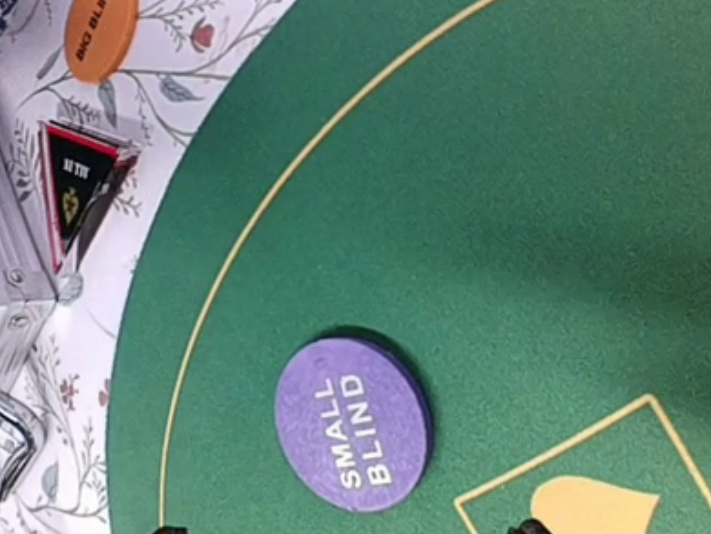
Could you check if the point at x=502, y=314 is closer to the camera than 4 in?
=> No.
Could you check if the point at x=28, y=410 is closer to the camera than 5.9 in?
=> No.
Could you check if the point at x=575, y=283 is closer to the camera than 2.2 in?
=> No.
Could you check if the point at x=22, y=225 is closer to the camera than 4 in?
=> No.
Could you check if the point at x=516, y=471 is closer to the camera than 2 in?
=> No.
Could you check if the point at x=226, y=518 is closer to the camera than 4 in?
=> No.
